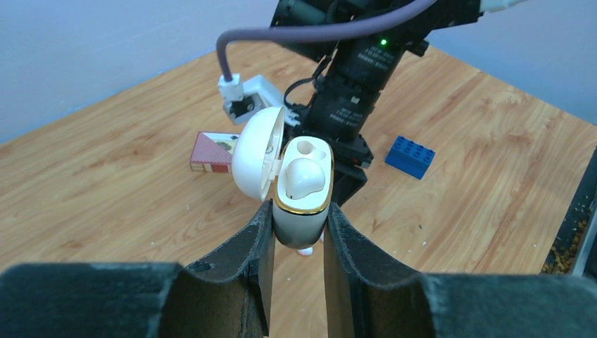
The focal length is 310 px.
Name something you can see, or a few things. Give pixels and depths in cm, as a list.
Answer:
- charging case (301, 191): 11.2 cm

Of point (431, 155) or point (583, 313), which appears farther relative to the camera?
point (431, 155)

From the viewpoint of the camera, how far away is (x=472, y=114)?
60.1cm

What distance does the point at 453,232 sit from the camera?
43.8 centimetres

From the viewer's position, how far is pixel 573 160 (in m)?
0.545

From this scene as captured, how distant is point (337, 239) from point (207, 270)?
4.3 centimetres

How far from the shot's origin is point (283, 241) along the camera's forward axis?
12.3 centimetres

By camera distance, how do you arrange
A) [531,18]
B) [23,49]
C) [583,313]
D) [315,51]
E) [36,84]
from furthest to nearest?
[531,18] → [36,84] → [23,49] → [315,51] → [583,313]

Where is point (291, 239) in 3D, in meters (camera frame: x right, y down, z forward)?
(-0.005, 0.026, 0.119)

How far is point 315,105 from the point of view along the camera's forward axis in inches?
11.58

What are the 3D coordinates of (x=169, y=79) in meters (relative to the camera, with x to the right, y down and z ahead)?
(-0.265, -0.182, 0.596)

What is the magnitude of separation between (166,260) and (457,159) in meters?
0.482

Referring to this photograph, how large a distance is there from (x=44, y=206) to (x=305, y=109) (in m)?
0.387

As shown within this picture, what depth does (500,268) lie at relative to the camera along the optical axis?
0.411 meters

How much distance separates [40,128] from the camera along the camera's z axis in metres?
0.497

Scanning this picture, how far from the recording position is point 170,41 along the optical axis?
58.2cm

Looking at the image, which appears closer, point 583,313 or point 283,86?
point 583,313

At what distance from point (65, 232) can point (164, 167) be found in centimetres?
15.0
